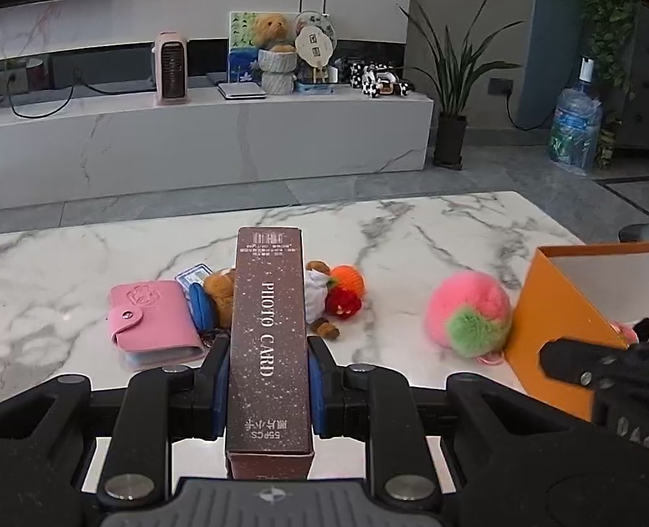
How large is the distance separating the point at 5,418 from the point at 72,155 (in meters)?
1.589

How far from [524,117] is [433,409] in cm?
268.3

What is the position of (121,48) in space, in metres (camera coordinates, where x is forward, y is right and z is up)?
(1.527, -0.738, 0.798)

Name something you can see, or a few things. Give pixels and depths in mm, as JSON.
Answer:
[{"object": "brown box", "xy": [268, 351], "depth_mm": 132}, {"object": "orange container", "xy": [569, 319], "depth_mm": 355}]

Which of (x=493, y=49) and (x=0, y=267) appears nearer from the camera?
(x=0, y=267)

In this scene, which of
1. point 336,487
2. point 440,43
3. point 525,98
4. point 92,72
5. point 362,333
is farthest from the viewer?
point 525,98

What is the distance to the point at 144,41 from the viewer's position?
1.531 meters

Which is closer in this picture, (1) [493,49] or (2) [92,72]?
(2) [92,72]

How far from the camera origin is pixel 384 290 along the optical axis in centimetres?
53.2

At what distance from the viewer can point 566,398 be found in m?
0.352

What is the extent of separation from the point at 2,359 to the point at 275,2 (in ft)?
5.495

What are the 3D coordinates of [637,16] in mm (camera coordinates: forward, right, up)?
(1937, 1769, 1288)

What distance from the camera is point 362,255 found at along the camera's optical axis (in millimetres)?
587

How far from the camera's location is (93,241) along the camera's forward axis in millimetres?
559

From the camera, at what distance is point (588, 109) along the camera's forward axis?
81.76 inches

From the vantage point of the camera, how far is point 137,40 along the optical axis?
59.80 inches

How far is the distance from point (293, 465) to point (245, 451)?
13 millimetres

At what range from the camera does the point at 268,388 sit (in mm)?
124
